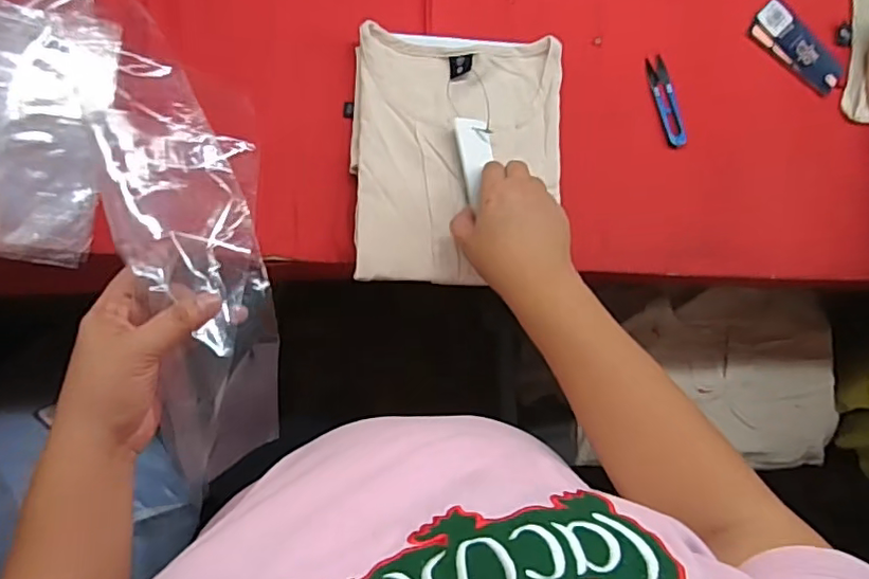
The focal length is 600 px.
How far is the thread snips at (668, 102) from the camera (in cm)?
66.2
